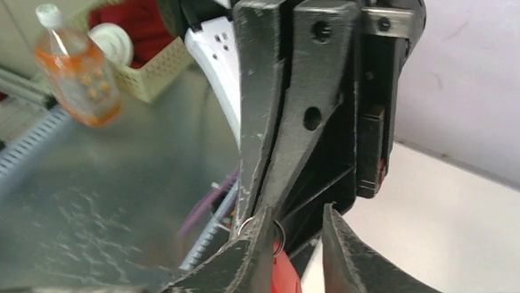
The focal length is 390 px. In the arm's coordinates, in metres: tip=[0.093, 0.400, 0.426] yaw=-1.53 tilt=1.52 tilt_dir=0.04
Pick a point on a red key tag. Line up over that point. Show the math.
Red key tag: at (286, 282)
Spot straight below the gripper: (292, 243)
Gap right in the image ≈ -0.002 m
Gap up in the image ≈ -0.013 m
Image right, in the arm's axes = (cos(yaw), sin(yaw)) = (cos(-1.53), sin(-1.53)) = (0.041, -0.999)
Image up, in the arm's axes = (-sin(yaw), cos(yaw)) = (0.999, 0.041)
Move = gap right * image right + gap up * image up = -0.002 * (0.041, -0.999) + (-0.013) * (0.999, 0.041) = (-0.013, 0.001) m
New position = tip + move = (0.093, 0.400) + (-0.013, 0.001) = (0.080, 0.401) m
Distance to move = sqrt((-0.013)^2 + 0.001^2) = 0.013 m
Lined up before moving (within 0.02 m)? 0.013 < 0.02, so yes
